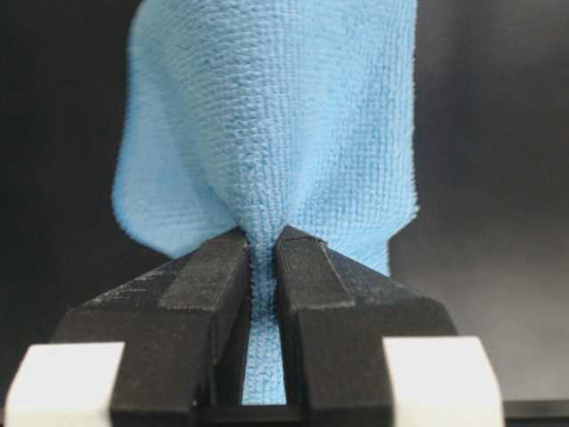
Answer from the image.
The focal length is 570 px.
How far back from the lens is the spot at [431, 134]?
Somewhere near 27 cm.
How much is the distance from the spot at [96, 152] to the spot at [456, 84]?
Just about 18 cm.
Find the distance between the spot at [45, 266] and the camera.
Depth: 29 cm.
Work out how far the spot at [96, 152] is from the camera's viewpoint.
It's 28 cm away.
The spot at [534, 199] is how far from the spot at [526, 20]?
Best guess: 8 cm.
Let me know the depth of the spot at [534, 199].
About 27 cm from the camera.
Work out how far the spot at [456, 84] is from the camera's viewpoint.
Around 26 cm.
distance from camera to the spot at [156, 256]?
I'd say 28 cm.
